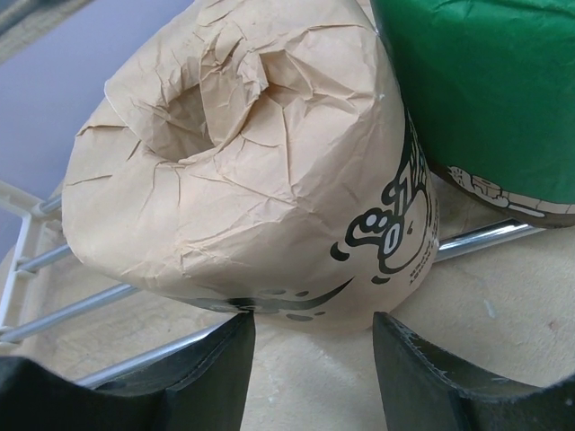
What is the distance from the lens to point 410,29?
4.12 inches

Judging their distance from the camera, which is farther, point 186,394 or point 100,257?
point 100,257

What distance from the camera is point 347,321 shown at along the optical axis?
6.50 inches

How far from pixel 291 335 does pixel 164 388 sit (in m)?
0.159

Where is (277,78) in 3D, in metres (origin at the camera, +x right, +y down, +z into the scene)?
(-0.002, -0.035, 0.101)

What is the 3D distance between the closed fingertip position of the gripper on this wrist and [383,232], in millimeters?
48

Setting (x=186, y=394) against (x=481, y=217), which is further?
(x=481, y=217)

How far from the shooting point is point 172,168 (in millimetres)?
112

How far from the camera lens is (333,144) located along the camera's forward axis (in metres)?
0.090

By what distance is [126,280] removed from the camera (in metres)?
0.108

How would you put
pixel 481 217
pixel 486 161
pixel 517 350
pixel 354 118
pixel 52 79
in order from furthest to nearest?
pixel 52 79, pixel 481 217, pixel 517 350, pixel 486 161, pixel 354 118

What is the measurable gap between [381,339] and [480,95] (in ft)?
0.255

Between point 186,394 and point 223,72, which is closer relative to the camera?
point 186,394

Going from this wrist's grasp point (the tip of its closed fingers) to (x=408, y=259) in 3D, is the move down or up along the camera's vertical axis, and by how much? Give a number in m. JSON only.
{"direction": "up", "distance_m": 0.022}

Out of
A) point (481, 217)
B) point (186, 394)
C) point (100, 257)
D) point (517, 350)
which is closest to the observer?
point (186, 394)

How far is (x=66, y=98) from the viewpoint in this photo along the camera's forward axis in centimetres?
43.0

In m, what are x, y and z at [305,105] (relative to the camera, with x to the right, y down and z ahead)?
(0.004, -0.027, 0.096)

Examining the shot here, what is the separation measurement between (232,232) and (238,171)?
0.61 inches

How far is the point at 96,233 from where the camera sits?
0.116 metres

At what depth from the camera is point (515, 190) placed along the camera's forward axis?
13.9cm

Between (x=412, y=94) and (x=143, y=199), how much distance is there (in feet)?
0.304

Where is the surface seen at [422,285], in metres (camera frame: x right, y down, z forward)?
(0.071, 0.037, 0.200)

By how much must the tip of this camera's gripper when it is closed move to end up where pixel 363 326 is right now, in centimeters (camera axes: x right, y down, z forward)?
(2.7, 1.4, 3.5)

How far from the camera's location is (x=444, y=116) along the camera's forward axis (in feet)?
0.418

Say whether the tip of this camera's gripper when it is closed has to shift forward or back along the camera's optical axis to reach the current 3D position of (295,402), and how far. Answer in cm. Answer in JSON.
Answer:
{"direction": "forward", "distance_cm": 5.8}

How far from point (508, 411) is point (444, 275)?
16.5cm

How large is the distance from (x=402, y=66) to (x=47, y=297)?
0.349 metres
